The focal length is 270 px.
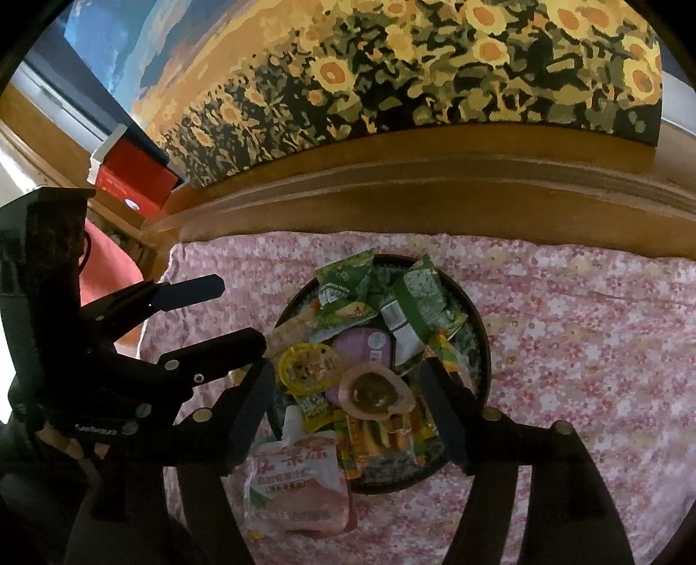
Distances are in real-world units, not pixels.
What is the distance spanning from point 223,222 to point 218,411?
281 mm

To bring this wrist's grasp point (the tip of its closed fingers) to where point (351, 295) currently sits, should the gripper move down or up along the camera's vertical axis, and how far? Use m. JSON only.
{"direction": "up", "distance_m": 0.034}

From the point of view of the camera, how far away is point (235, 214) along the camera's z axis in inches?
10.62

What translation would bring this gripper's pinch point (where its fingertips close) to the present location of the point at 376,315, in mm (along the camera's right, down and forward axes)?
(17, -20, 46)

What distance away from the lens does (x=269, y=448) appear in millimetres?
163

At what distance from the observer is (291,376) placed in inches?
7.06

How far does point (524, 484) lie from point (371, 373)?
0.418 feet

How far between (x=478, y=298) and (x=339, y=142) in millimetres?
156

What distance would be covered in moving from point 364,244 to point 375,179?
6.3cm

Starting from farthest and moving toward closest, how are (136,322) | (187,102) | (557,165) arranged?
1. (187,102)
2. (136,322)
3. (557,165)

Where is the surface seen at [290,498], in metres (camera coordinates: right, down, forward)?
(-0.035, 0.124, 0.121)

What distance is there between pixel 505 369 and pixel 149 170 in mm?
676

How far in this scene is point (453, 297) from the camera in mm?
165

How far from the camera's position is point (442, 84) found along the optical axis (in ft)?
0.381

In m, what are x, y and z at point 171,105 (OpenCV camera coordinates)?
(-0.188, -0.196, 0.183)

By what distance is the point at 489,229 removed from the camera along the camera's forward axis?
157 millimetres

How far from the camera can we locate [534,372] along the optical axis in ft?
0.430

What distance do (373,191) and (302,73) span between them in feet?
0.337

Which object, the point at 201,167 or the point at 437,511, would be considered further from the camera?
the point at 201,167

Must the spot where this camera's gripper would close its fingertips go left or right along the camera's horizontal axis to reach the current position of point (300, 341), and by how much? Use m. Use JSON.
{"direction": "left", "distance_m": 0.038}

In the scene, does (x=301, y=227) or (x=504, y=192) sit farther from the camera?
(x=301, y=227)

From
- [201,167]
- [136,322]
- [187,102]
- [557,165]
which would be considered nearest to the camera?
[557,165]

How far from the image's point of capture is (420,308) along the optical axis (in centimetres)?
15.0

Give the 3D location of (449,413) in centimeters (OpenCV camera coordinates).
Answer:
(3.5, 4.2, 8.1)

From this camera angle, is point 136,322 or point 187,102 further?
point 187,102

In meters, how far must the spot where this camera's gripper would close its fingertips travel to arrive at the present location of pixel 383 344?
0.050

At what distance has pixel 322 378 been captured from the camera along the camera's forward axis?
17.4 cm
